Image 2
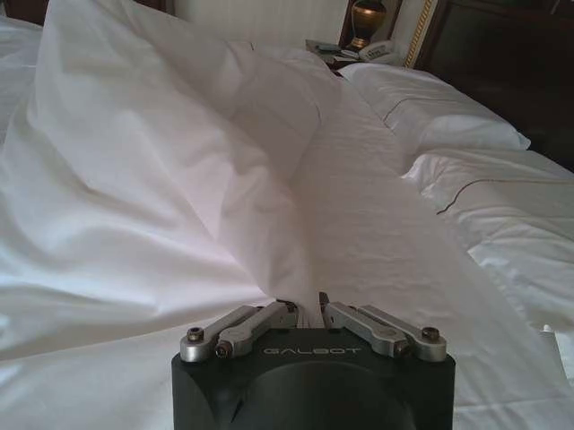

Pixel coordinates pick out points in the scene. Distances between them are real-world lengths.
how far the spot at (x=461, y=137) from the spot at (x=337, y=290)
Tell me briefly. Straight line: 75.9 cm.
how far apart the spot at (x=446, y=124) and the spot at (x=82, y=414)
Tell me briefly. Estimated: 111.0 cm.
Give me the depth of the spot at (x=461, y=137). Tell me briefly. Roughly 105.6 cm from the viewpoint.
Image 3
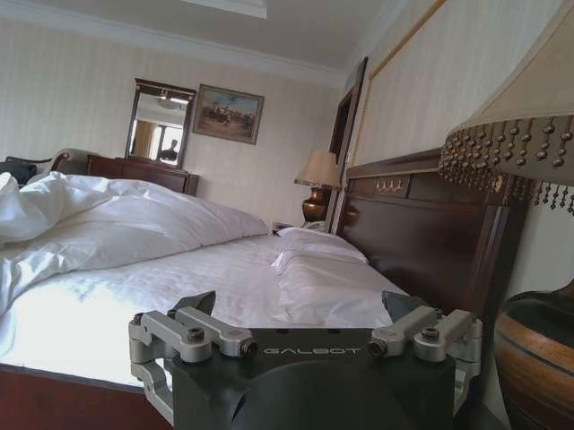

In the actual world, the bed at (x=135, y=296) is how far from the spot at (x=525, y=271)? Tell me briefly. Around 98.9 cm.
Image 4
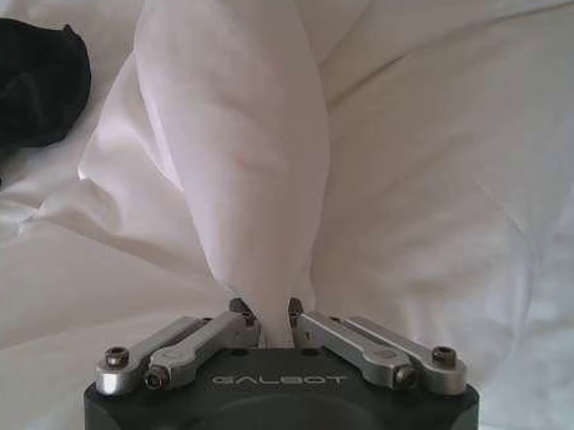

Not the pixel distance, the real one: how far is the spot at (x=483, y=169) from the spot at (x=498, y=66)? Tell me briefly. approx 8.9 cm
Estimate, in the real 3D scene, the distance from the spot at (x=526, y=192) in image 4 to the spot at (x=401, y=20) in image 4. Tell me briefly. approx 16.5 cm
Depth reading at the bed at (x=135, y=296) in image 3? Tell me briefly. It's about 94.6 cm away.
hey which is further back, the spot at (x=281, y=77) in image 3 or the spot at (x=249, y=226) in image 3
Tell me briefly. I think the spot at (x=281, y=77) in image 3.
